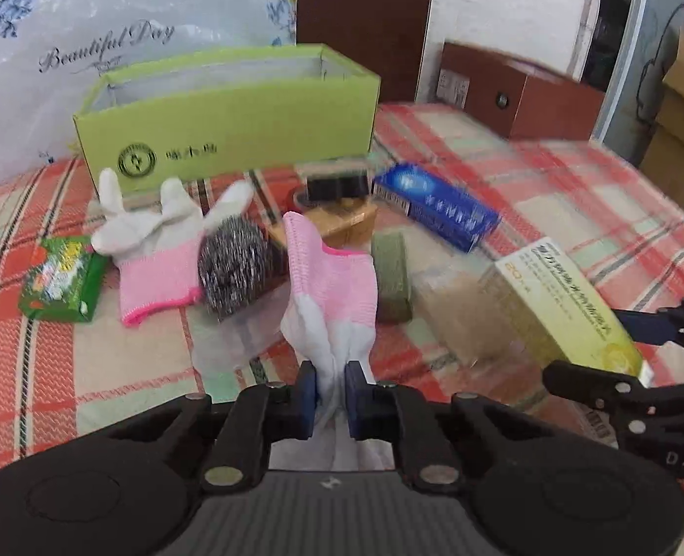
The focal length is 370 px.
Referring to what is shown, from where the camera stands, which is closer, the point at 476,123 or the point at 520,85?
the point at 520,85

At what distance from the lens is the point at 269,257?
0.715 ft

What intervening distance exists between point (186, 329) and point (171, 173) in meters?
0.169

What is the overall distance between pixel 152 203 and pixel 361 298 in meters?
0.222

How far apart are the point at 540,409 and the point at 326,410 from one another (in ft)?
0.485

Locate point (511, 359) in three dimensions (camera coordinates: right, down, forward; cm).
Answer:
(11.1, 5.3, 21.8)

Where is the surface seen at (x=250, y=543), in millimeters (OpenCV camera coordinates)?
(-13, 39, 43)

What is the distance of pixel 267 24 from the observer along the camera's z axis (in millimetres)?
374

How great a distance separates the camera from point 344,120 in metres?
0.332

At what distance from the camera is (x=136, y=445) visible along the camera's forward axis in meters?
0.063

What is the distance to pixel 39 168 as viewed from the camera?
1.096ft

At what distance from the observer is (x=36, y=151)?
328mm

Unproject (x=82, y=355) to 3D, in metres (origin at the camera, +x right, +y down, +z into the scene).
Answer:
(-0.161, 0.048, 0.183)

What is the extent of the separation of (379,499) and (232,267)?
173 millimetres

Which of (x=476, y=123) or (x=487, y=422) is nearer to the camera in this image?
(x=487, y=422)

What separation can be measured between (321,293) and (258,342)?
6.9 centimetres

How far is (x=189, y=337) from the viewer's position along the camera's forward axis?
0.667 ft

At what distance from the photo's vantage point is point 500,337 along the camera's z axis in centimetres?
22.9

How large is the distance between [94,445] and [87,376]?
0.152m

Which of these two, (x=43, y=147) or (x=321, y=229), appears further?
(x=43, y=147)

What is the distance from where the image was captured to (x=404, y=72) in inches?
19.85

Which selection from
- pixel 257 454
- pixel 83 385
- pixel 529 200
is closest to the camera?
pixel 257 454

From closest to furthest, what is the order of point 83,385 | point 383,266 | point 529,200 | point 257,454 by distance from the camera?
point 257,454 → point 83,385 → point 383,266 → point 529,200
